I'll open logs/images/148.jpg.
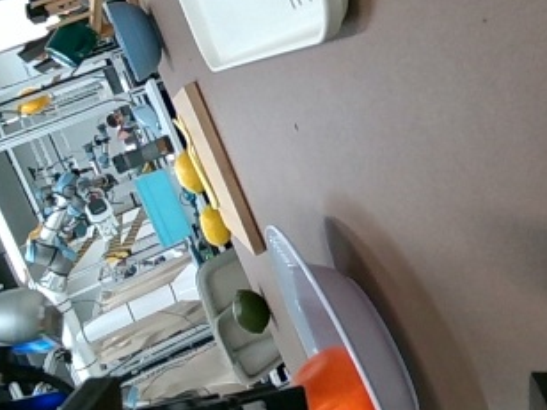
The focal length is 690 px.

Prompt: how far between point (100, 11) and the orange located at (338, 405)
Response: 98.2 centimeters.

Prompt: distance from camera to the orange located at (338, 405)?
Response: 43.6 centimeters.

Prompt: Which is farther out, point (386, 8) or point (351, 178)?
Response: Point (351, 178).

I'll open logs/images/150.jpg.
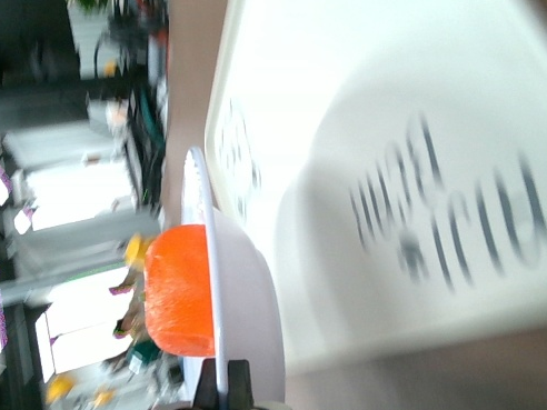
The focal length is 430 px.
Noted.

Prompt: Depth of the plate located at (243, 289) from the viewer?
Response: 17.7 centimeters.

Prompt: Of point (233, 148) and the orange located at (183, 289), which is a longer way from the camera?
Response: Point (233, 148).

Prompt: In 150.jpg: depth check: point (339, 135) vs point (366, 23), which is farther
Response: Point (339, 135).

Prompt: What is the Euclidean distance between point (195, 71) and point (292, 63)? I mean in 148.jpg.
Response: 47.1 centimeters.

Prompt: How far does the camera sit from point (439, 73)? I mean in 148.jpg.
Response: 21.3 centimeters.

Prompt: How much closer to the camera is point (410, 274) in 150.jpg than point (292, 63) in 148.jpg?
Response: 17.3 centimeters.

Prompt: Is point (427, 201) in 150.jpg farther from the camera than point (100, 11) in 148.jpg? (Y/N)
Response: N.

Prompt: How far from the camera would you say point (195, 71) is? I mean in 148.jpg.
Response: 83.6 centimeters.

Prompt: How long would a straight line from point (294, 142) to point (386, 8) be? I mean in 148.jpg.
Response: 24.2 centimeters.

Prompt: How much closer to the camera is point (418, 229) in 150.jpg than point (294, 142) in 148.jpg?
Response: 27.0 centimeters.

